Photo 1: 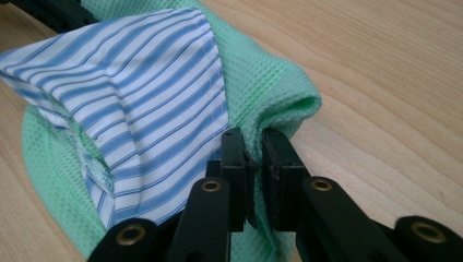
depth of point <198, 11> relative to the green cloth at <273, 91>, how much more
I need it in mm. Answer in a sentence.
Point <198, 11> is 44 mm farther back.
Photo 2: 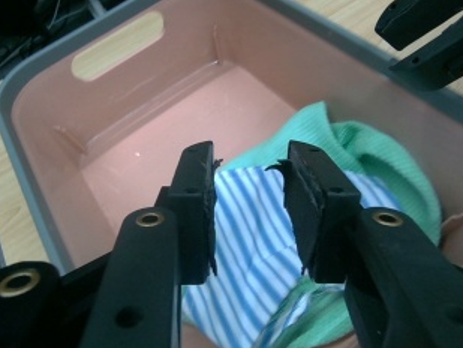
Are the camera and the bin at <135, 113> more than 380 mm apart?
Nope.
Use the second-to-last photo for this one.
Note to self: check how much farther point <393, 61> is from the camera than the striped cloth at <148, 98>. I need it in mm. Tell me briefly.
32 mm, approximately.
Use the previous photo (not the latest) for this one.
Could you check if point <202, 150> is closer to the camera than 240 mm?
Yep.
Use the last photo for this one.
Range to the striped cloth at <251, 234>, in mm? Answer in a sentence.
The depth is 198 mm.
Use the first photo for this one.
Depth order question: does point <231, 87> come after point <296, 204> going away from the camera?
Yep.
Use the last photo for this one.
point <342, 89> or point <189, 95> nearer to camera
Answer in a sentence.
It's point <342, 89>.
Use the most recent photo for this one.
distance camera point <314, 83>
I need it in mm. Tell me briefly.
Around 234 mm.
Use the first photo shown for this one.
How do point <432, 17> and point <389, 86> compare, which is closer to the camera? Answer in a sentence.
Point <389, 86> sits closer.
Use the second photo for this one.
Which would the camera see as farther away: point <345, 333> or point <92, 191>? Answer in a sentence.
Point <92, 191>, it's more distant.
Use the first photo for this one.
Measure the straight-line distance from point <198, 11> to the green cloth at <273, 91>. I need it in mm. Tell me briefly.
Best guess: 78 mm.
